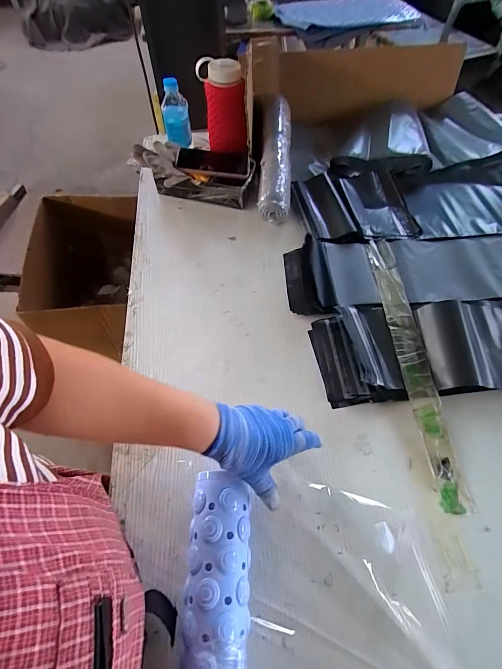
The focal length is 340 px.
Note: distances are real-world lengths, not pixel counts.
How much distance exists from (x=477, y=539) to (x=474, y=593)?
60mm

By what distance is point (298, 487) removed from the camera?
1.512 ft

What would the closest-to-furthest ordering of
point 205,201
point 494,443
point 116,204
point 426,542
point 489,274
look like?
point 426,542, point 494,443, point 489,274, point 205,201, point 116,204

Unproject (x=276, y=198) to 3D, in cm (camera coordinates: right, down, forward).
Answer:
(5.0, -27.2, 66.9)

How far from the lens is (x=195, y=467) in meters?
0.476

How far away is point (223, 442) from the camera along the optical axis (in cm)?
35.6

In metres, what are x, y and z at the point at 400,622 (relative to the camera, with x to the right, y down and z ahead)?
(0.172, 0.330, 0.384)

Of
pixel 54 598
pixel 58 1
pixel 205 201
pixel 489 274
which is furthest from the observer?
pixel 58 1

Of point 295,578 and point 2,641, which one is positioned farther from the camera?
point 295,578

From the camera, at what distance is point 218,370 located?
56.2 cm

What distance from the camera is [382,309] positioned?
585 millimetres

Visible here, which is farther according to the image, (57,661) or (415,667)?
(415,667)

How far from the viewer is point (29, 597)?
0.176 metres

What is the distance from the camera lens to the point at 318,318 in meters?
0.593

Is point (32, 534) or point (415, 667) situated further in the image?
point (415, 667)

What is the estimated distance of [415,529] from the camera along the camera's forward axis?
16.90 inches

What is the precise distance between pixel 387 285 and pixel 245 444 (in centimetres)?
40.9

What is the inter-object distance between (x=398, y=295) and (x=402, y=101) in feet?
1.694

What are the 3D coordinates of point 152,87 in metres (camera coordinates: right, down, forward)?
(-0.439, -1.099, 1.493)

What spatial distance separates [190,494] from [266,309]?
0.328 metres

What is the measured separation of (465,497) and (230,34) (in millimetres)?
1549

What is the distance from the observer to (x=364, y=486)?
0.460 metres

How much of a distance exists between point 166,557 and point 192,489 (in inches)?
3.27
